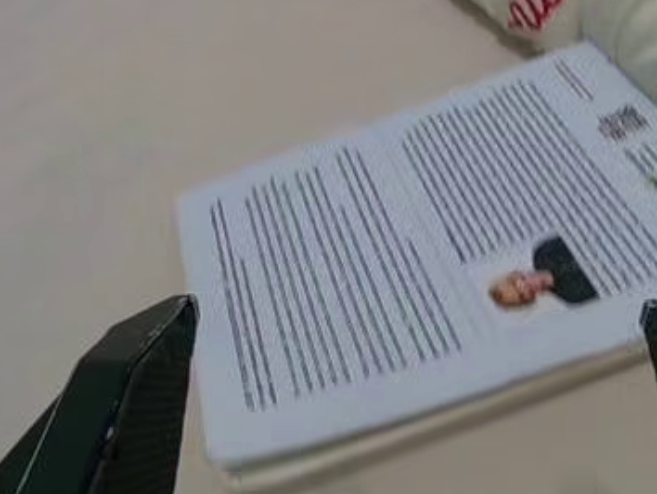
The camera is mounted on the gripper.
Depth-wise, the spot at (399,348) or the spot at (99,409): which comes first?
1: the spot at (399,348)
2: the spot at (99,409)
2
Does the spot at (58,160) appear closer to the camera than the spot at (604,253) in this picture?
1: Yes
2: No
2
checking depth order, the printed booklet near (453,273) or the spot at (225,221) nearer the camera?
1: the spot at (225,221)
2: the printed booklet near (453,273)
2
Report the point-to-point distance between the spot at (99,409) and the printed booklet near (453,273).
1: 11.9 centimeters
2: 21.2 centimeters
2
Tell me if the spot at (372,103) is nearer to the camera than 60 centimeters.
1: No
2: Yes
2
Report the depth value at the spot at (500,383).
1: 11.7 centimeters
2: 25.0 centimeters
2
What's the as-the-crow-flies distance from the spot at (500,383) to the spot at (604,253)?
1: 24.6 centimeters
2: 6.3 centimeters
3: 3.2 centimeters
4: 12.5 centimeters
2
